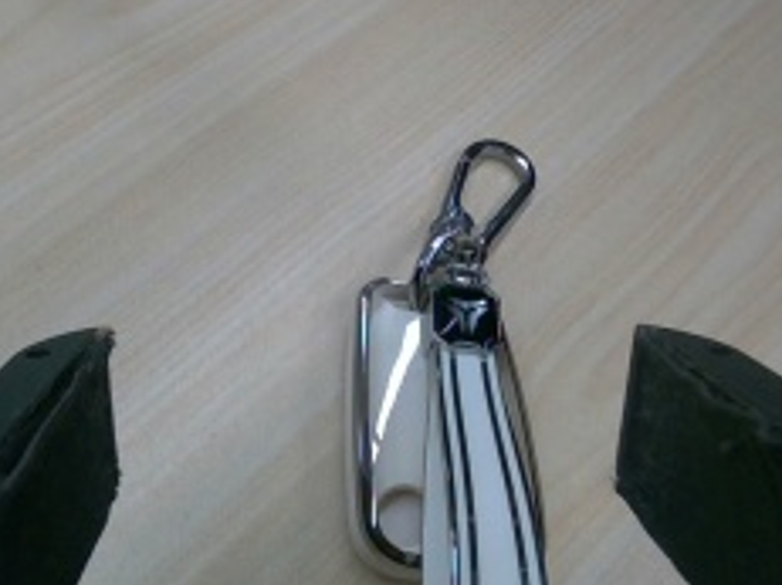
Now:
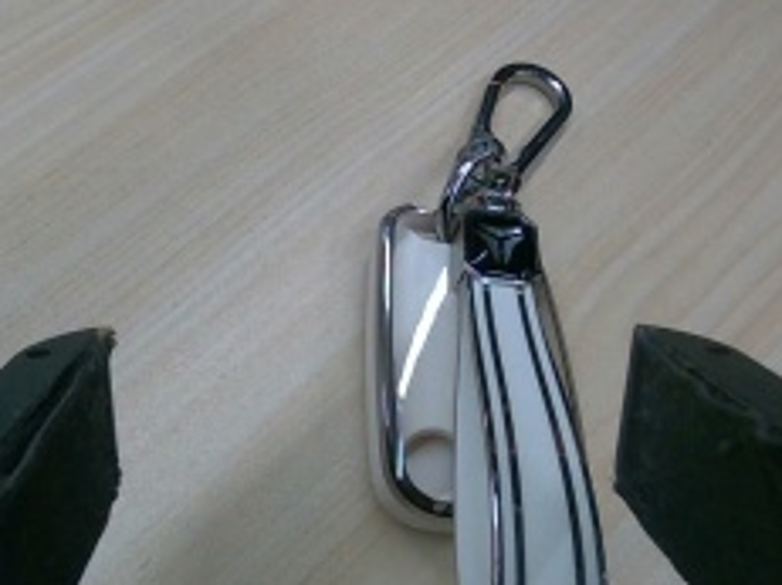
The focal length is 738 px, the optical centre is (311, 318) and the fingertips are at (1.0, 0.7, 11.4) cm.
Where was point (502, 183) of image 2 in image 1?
[469, 255]
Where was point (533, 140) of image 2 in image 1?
[498, 213]
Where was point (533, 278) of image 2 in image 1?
[495, 346]
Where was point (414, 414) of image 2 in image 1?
[387, 471]
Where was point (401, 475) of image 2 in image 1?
[374, 527]
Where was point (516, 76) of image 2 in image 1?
[484, 152]
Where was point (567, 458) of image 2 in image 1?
[519, 515]
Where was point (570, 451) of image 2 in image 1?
[522, 509]
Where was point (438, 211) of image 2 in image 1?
[411, 282]
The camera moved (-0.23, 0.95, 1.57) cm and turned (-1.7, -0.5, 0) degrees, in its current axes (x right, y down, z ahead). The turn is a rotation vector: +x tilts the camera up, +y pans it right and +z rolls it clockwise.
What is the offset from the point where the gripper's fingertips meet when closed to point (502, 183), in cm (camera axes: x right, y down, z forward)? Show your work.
Same point in image 1: (469, 255)
Lens distortion: small
Corrected for the turn = (469, 255) rotated by (1.7, 0.5, 0) degrees = (476, 233)
Disparity in y = 233 - 183 = 50 px
Pixels from centre = 233 - 318 = -85 px
Depth = (focal length * move down - pixels from centre * move ahead) / disparity = (738 * 0.95 - (-85) * 1.57) / 50 = (701.1 - (-133.45)) / 50 = 834.55 / 50 = 16.7 cm
Right of the camera = (x - centre x) * depth / focal length = (502 - 311) * 16.7 / 738 = 4.3 cm
Down from the camera = (y - centre y) * depth / focal length = (183 - 318) * 16.7 / 738 = -3.1 cm
Offset = (right, down, depth) - fingertips = (4.3, -3.1, 16.7) - (1.0, 0.7, 11.4) = (3.3, -3.8, 5.3) cm
Would the fingertips close on that exact spot? no
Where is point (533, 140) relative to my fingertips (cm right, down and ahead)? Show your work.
Same point in image 1: (498, 213)
Lens distortion: small
Corrected for the turn = (498, 213) rotated by (1.7, 0.5, 0) degrees = (506, 190)
Disparity in y = 190 - 140 = 50 px
Pixels from centre = 190 - 318 = -128 px
Depth = (focal length * move down - pixels from centre * move ahead) / disparity = (738 * 0.95 - (-128) * 1.57) / 50 = (701.1 - (-200.96)) / 50 = 902.06 / 50 = 18.0 cm
Right of the camera = (x - centre x) * depth / focal length = (533 - 311) * 18.0 / 738 = 5.4 cm
Down from the camera = (y - centre y) * depth / focal length = (140 - 318) * 18.0 / 738 = -4.3 cm
Offset = (right, down, depth) - fingertips = (5.4, -4.3, 18.0) - (1.0, 0.7, 11.4) = (4.4, -5.0, 6.6) cm
Would the fingertips close on that exact spot? no
